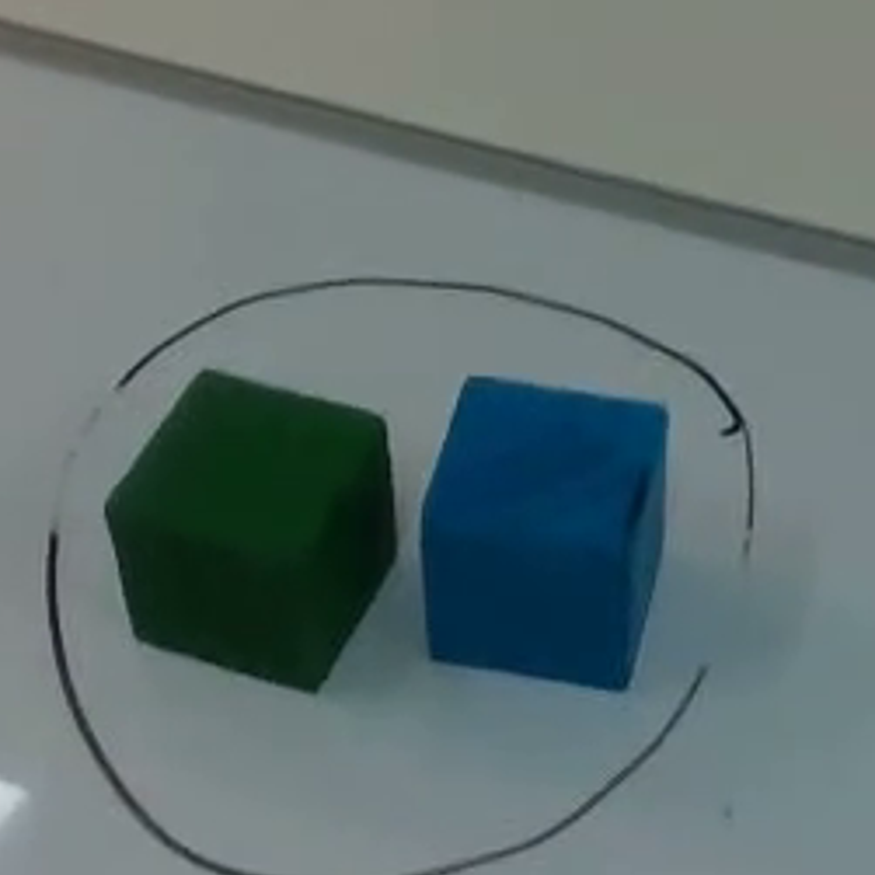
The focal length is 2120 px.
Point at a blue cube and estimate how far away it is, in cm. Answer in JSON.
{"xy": [545, 496], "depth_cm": 46.6}
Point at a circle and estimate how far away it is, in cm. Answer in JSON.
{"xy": [406, 775], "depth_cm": 48.3}
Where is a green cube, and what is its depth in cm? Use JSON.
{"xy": [252, 514], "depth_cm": 47.0}
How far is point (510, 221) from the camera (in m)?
0.62
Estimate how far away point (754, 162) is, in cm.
64.5
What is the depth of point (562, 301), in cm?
59.5
